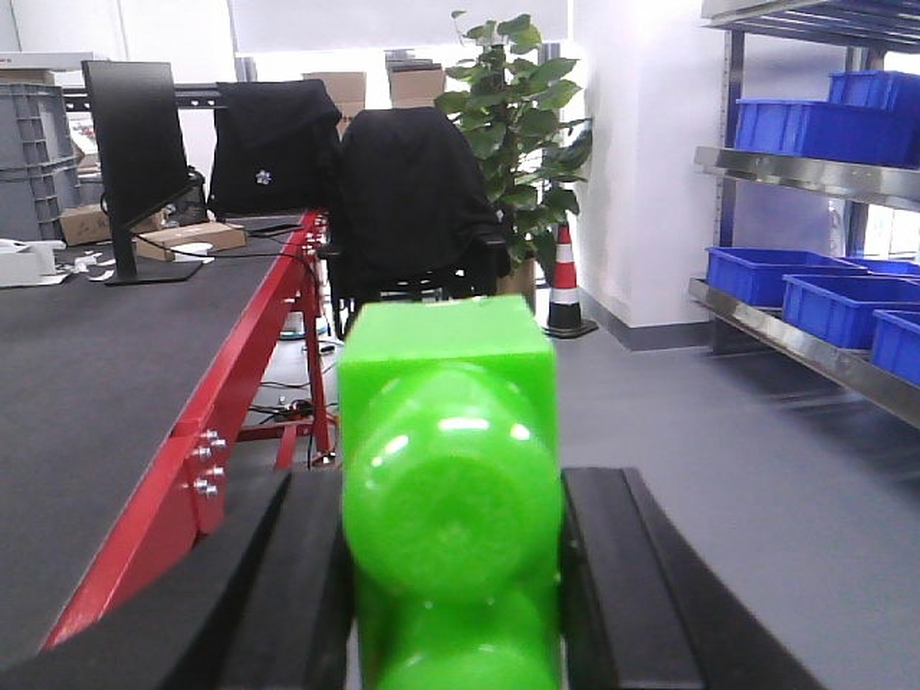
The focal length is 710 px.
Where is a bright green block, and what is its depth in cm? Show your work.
Location: (449, 417)
Opposite edges: (342, 497), (562, 492)
Size in the image = sqrt((562 - 342)^2 + (497 - 492)^2) = 220 px
Real size ≈ 2.9 cm
Distance from the camera = focal length * real size / size in the image = 710 * 2.9 / 220 = 9.4 cm
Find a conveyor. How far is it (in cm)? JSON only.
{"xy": [86, 361], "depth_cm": 113.4}
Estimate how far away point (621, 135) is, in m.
2.993
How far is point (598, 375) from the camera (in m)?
2.886
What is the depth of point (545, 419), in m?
0.103
